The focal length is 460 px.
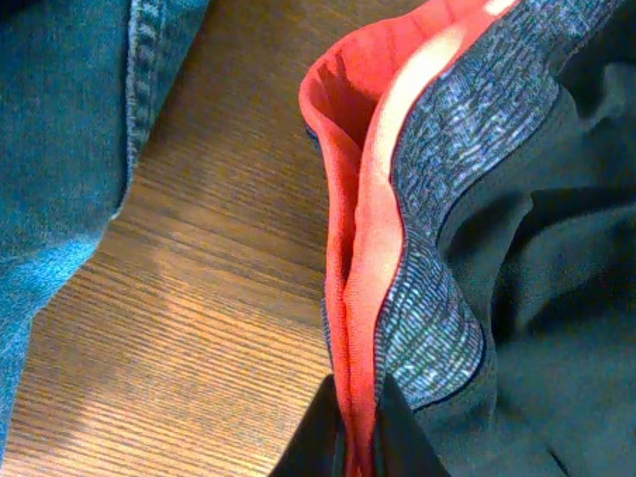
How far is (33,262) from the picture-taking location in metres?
0.14

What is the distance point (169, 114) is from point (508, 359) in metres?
0.17

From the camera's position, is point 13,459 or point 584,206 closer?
point 13,459

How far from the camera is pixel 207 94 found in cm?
18.3

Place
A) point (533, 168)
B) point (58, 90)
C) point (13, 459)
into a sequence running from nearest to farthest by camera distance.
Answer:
1. point (58, 90)
2. point (13, 459)
3. point (533, 168)

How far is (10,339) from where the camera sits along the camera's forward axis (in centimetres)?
13.9

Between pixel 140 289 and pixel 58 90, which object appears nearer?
pixel 58 90

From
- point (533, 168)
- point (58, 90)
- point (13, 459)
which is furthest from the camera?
point (533, 168)

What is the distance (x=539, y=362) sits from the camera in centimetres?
18.3

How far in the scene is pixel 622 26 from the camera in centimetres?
20.7

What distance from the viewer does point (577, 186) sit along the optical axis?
20.1cm

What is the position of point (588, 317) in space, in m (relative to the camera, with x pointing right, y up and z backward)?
(0.120, -0.035, -0.190)

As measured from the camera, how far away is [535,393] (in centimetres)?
18.3

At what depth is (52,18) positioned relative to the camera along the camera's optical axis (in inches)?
5.63

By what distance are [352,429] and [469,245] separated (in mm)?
121

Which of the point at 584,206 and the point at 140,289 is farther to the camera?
the point at 584,206

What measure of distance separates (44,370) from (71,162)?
75 millimetres

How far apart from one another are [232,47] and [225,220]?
7.0cm

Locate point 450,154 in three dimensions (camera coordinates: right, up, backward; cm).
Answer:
(5.1, 3.2, -17.0)

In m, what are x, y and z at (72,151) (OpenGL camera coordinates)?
(-0.071, 0.026, -0.141)

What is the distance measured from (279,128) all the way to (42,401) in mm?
129

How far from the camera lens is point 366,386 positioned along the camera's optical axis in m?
0.08

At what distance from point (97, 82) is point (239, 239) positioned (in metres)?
0.07
